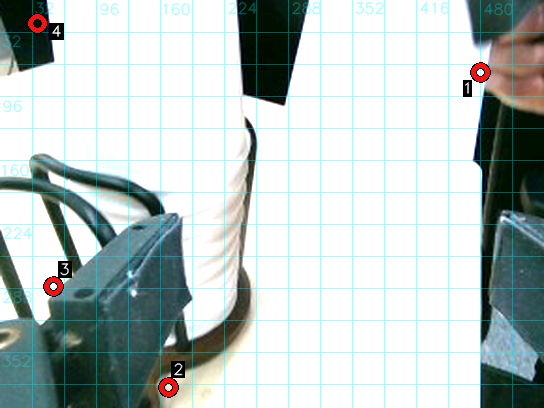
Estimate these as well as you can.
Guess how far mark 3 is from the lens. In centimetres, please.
28.3 cm.

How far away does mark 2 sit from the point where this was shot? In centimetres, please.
23.3 cm.

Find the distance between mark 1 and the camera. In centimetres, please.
13.1 cm.

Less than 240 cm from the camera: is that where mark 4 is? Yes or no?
Yes.

